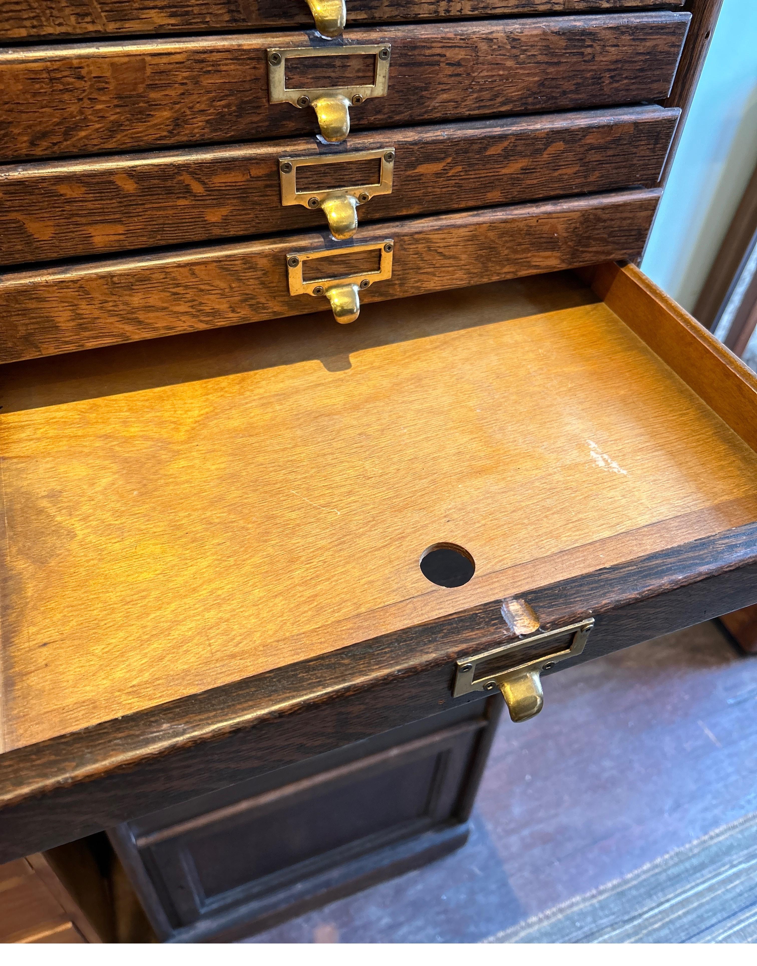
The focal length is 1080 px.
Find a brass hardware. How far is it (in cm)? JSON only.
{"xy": [521, 667], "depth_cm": 60.0}
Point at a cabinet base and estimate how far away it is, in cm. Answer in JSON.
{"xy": [328, 886], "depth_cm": 95.4}
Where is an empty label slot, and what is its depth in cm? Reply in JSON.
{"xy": [330, 70], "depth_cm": 62.2}
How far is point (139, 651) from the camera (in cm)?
58.9
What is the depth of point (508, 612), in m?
0.577
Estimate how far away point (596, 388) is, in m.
0.735
